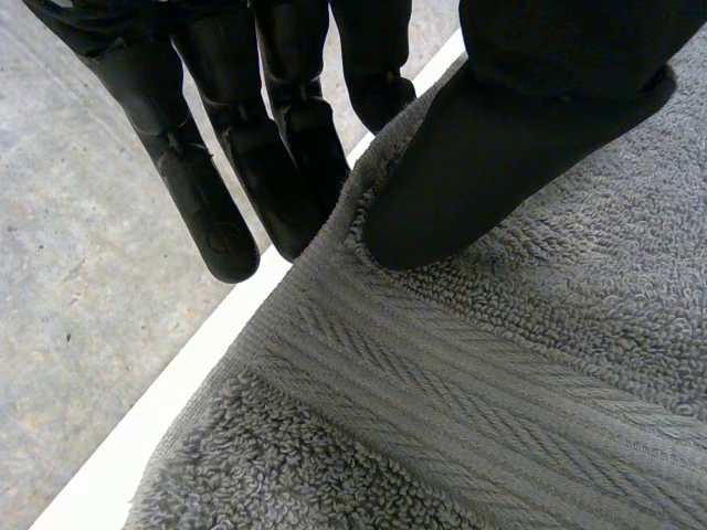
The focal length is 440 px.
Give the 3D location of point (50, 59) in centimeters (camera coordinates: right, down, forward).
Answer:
(-32.6, -22.5, 46.0)

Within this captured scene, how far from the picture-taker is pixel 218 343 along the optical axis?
0.45 metres

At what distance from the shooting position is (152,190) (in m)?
0.51

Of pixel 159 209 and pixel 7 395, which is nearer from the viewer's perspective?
pixel 7 395

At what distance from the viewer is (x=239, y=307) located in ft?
1.61

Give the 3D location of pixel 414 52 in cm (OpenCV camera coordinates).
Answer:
(10.9, -39.1, 78.0)

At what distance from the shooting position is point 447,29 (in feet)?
2.75

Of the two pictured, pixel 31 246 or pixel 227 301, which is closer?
pixel 31 246

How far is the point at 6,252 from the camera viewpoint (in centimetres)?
42.7

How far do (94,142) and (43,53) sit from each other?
0.330 feet

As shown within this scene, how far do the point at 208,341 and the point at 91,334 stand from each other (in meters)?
0.12

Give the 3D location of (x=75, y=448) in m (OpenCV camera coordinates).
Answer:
(-0.291, 0.188, 0.447)

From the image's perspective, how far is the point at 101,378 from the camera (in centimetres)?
46.5

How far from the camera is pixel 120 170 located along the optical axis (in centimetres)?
49.1

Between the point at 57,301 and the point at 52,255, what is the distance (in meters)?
0.05

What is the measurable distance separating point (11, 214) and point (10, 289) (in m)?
0.08

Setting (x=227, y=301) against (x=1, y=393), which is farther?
(x=227, y=301)

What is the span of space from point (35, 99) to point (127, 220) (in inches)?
5.86

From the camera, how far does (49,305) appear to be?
0.44 m

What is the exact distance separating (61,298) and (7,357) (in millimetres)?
71

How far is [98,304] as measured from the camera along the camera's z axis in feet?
1.54
